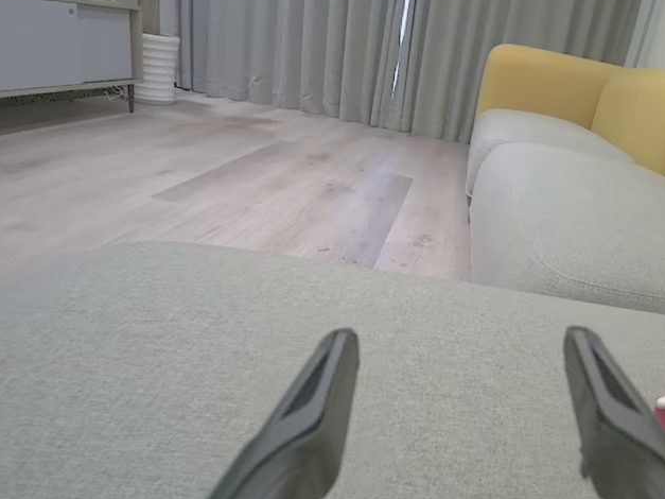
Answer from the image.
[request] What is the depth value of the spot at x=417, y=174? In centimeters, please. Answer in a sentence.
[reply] Looking through the camera, the spot at x=417, y=174 is about 250.4 cm away.
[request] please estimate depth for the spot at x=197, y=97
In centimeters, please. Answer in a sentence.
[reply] The camera sees the spot at x=197, y=97 at a depth of 377.0 cm.
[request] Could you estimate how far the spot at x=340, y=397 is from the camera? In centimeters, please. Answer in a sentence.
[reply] The spot at x=340, y=397 sits 9.0 cm from the camera.
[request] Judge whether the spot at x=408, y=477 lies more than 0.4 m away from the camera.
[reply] No.
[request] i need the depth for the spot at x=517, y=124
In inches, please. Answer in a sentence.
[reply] From where the picture was taken, the spot at x=517, y=124 is about 78.0 in away.
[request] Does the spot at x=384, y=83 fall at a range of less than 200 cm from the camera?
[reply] No.
